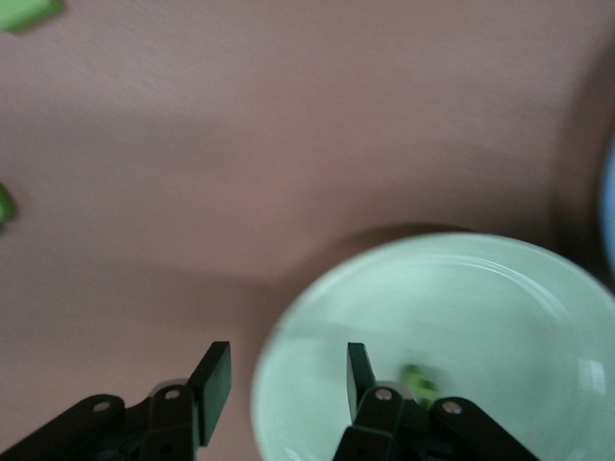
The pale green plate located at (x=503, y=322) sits twenty centimetres from the camera.
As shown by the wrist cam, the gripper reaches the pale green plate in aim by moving up.
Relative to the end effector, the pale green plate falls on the right.
